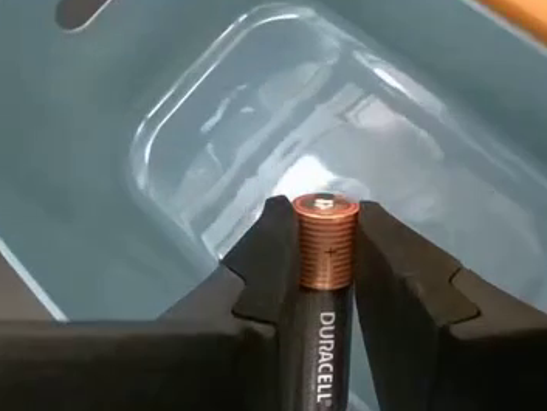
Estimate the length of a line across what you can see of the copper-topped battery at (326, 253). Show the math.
True size ≈ 1.9 cm
Edge pixels: (326, 194), (326, 289)
Size in pixels = 289 - 194 = 95 px
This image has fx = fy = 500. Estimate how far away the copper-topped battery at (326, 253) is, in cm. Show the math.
Distance from the camera = focal length * true size / size in pixels = 500 * 1.9 / 95 = 10.0 cm
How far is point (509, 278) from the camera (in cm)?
25.5
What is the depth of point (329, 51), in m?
0.30
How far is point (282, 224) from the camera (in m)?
0.09
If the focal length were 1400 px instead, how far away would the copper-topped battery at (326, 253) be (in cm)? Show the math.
Distance from the camera = focal length * true size / size in pixels = 1400 * 1.9 / 95 = 28.0 cm
